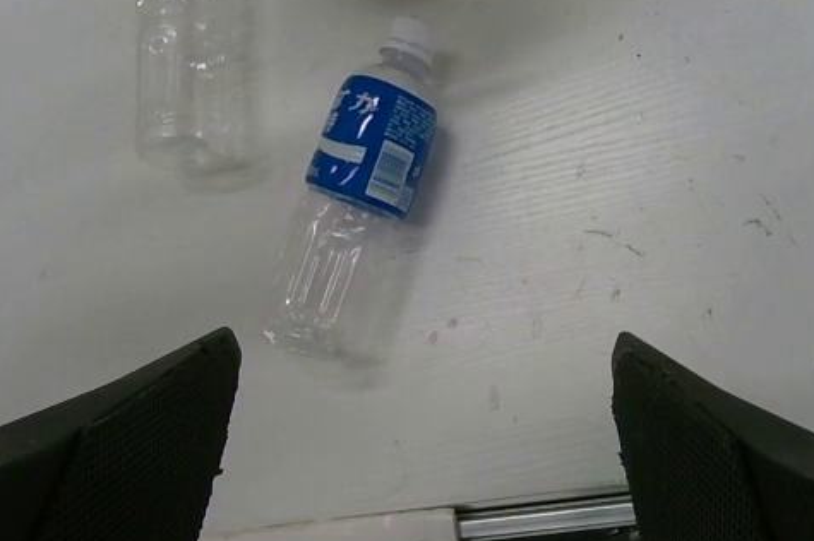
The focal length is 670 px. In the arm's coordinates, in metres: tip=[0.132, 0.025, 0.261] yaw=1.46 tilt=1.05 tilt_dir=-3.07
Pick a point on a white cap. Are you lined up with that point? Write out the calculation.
White cap: at (410, 38)
Going straight down, the gripper lands at: (570, 359)
Offset right in the image ≈ -0.085 m
Offset up in the image ≈ 0.187 m
Image right, in the arm's axes = (cos(yaw), sin(yaw)) = (cos(1.46), sin(1.46)) = (0.111, 0.994)
Image up, in the arm's axes = (-sin(yaw), cos(yaw)) = (-0.994, 0.111)
Move = offset right × image right + offset up × image up = -0.085 × (0.111, 0.994) + 0.187 × (-0.994, 0.111) = (-0.195, -0.064) m
New position = tip + move = (0.132, 0.025) + (-0.195, -0.064) = (-0.063, -0.039) m
Length of the move = √((-0.195)² + (-0.064)²) = 0.205 m
Lined up (within 0.02 m)? 0.205 ≥ 0.02, so no
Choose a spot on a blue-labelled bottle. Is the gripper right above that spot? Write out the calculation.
Blue-labelled bottle: at (338, 295)
Going straight down, the gripper lands at: (570, 359)
Offset right in the image ≈ -0.148 m
Offset up in the image ≈ 0.040 m
Image right, in the arm's axes = (cos(yaw), sin(yaw)) = (cos(1.46), sin(1.46)) = (0.111, 0.994)
Image up, in the arm's axes = (-sin(yaw), cos(yaw)) = (-0.994, 0.111)
Move = offset right × image right + offset up × image up = -0.148 × (0.111, 0.994) + 0.040 × (-0.994, 0.111) = (-0.056, -0.143) m
New position = tip + move = (0.132, 0.025) + (-0.056, -0.143) = (0.076, -0.118) m
Length of the move = √((-0.056)² + (-0.143)²) = 0.154 m
Lined up (within 0.02 m)? 0.154 ≥ 0.02, so no
